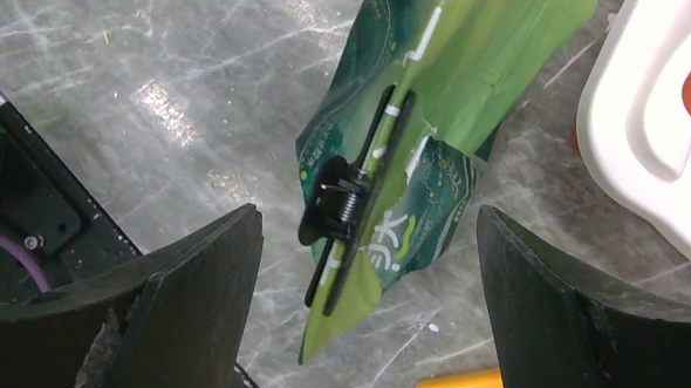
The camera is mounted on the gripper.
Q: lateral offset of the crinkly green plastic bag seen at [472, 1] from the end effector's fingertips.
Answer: It comes to 4.1 centimetres to the right.
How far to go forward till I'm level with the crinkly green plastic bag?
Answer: Approximately 8.6 centimetres.
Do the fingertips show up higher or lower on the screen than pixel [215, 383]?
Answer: The fingertips are higher in the photo.
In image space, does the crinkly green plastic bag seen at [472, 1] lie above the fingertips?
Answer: Yes.
